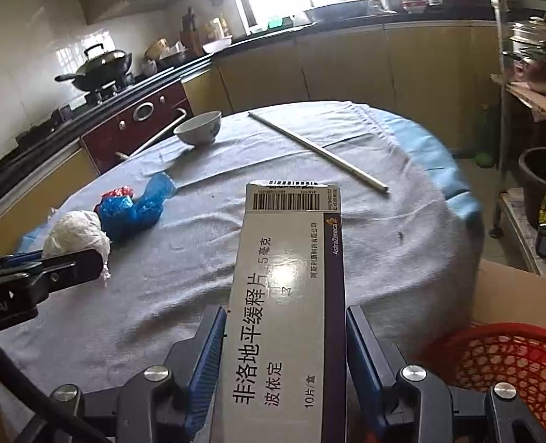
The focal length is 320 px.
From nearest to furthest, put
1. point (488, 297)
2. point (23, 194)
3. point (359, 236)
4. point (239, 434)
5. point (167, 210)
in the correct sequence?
point (239, 434) → point (359, 236) → point (488, 297) → point (167, 210) → point (23, 194)

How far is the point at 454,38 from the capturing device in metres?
1.073

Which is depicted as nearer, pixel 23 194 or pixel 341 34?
pixel 23 194

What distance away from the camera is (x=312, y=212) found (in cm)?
14.1

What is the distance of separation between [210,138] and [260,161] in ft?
0.677

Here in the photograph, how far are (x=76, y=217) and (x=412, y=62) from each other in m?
1.471

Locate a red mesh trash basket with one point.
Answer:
(528, 371)

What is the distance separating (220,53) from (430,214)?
1.507m

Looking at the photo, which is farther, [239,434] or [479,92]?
[479,92]

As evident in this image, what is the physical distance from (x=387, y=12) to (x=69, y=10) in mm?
1603

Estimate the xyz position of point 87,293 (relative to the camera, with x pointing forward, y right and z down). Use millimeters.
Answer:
(369, -251, 96)

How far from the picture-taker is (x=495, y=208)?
3.039ft

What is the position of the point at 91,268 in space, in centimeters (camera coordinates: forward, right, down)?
(16.1, -10.5, 2.6)

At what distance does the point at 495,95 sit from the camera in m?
1.143

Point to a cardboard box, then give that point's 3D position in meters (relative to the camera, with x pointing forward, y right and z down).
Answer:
(528,293), at (0.348, 0.377, 0.104)

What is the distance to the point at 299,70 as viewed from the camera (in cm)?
140.0

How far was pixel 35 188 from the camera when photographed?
24.91 inches

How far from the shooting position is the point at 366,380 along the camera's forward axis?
79mm

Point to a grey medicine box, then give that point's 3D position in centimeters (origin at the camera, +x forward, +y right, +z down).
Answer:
(288, 309), at (11.3, 0.5, 3.2)

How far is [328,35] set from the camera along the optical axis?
1263mm
